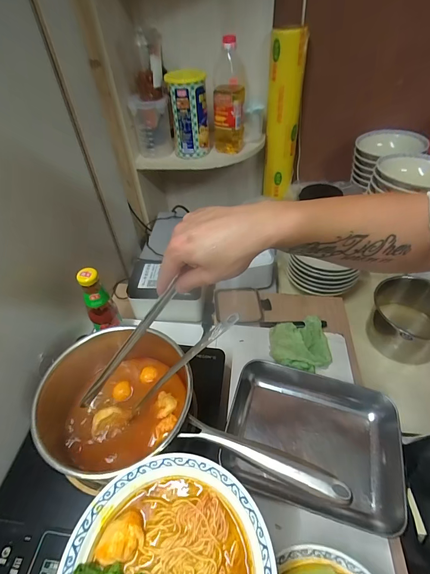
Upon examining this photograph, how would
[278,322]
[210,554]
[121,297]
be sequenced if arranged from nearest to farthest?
[210,554], [278,322], [121,297]

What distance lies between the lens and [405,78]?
812mm

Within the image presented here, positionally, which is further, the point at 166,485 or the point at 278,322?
the point at 278,322

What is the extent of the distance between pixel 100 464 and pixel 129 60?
98.9 centimetres

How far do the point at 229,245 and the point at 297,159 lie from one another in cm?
80.8

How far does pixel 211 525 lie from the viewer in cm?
29.6

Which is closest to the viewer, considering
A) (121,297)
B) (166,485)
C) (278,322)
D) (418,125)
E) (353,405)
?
(166,485)

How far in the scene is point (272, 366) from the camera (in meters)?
0.540

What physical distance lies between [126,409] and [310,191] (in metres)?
0.749

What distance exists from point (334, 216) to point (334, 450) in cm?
38.0

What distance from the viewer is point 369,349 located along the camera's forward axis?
2.285 feet

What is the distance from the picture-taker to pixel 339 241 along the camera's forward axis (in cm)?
32.7

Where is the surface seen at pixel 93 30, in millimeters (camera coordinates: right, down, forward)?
(-255, -538, 636)

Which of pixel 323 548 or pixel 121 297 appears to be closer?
pixel 323 548

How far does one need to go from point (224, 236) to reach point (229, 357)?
0.363 meters

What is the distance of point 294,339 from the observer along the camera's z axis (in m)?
0.597

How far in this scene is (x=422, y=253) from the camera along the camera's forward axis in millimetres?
344

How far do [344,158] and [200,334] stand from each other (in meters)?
0.846

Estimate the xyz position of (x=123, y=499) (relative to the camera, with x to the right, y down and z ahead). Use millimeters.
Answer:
(-94, 220, 313)

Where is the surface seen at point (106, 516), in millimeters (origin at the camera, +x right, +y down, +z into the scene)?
(-108, 228, 302)

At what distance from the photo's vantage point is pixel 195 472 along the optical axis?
0.320m

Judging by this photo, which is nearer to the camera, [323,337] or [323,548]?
[323,548]

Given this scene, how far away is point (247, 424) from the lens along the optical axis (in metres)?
0.519
